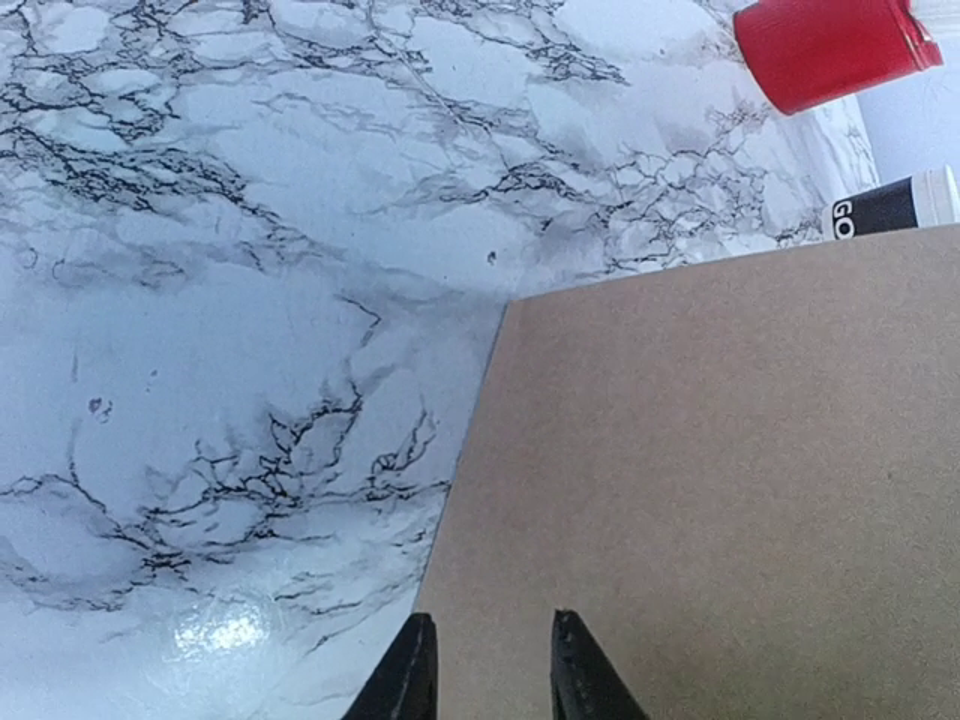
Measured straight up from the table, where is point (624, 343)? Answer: 2.5 in
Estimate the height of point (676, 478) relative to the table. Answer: 3.5 in
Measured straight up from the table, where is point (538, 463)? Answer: 1.6 in
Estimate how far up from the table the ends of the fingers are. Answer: 3.1 in
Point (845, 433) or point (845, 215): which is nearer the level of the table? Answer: point (845, 215)
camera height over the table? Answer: 6.2 in
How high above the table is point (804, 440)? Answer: 4.6 in
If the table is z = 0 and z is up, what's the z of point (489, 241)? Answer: 0.0 in
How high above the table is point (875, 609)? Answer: 5.4 in
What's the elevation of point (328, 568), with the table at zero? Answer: 0.0 in
